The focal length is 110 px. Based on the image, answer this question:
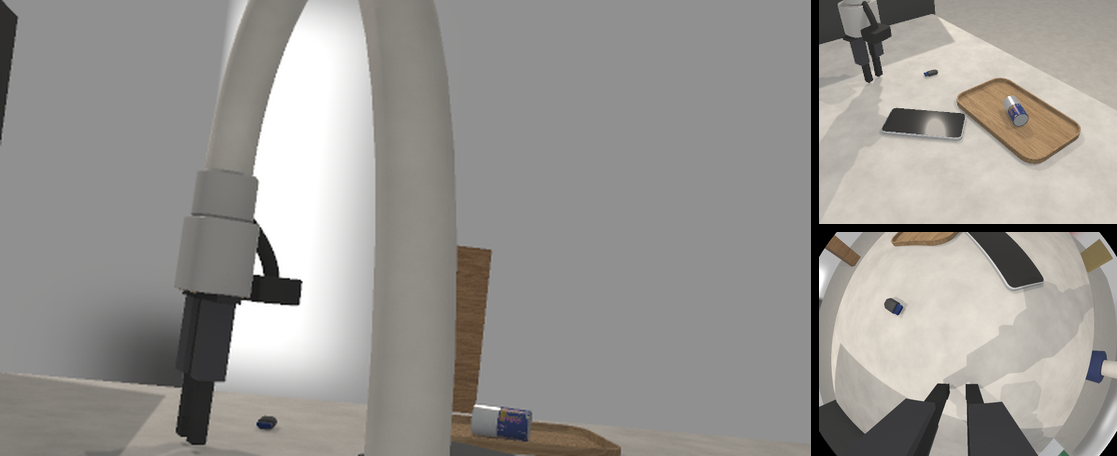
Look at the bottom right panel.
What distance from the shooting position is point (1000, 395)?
0.411 ft

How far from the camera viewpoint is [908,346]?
0.123 m

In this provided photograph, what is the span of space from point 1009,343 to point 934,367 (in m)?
0.095

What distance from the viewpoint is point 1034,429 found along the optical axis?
12.7 cm

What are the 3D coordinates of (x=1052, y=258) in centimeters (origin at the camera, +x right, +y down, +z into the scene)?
(18.5, -18.7, 12.7)

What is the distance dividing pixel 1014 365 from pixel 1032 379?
0.039 meters

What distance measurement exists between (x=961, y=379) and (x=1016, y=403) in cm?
8.8

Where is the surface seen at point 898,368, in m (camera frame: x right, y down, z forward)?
(-0.095, 0.034, 0.123)

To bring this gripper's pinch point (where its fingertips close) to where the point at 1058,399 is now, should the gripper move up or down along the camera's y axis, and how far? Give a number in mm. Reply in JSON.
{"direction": "down", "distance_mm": 50}

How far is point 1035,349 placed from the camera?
0.414 ft

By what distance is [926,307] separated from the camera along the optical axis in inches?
4.85

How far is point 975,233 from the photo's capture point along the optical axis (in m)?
0.116

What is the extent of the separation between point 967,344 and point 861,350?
0.612 ft

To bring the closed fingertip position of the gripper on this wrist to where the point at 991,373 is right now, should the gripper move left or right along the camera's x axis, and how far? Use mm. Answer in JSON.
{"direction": "right", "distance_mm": 41}

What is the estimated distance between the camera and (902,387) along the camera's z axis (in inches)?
4.84

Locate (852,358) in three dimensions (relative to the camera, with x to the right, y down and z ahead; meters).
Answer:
(-0.225, 0.030, 0.120)

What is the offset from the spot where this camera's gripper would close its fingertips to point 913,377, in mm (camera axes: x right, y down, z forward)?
(-59, -8, 5)

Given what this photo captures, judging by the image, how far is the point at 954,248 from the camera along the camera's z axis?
0.405 ft

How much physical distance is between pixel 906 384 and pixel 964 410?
87 mm

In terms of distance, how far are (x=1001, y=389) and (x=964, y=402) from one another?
51 millimetres

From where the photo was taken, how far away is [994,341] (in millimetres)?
125

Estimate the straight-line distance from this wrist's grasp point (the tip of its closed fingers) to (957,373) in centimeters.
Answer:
1.9
